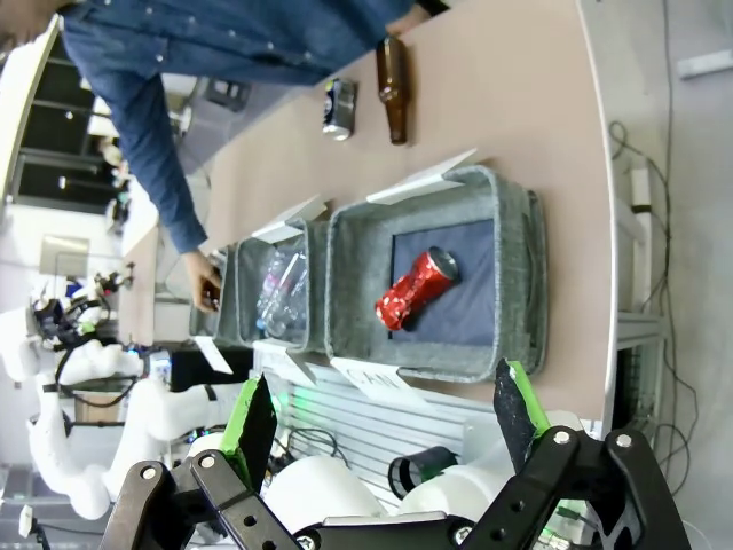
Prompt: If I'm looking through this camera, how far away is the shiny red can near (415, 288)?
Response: Somewhere near 21 inches.

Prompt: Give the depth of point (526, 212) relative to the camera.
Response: Looks like 17 inches.

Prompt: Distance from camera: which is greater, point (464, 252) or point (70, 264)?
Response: It would be point (70, 264).

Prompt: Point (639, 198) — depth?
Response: I'd say 42 inches.

